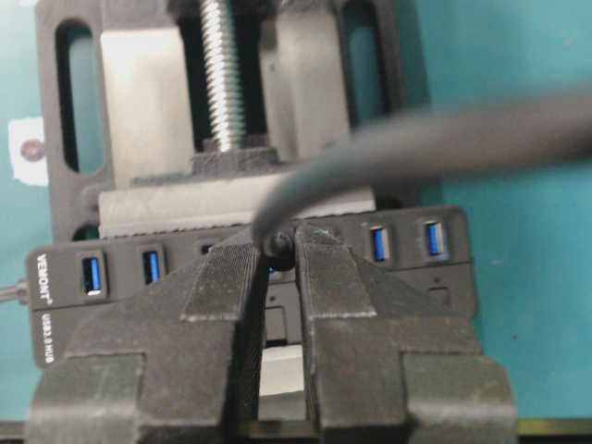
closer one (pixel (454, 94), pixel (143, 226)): pixel (143, 226)
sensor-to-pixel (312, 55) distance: 0.246 meters
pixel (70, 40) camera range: 0.273 meters
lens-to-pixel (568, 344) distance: 0.288 meters
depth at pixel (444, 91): 0.287 meters
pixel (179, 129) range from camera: 0.238 meters
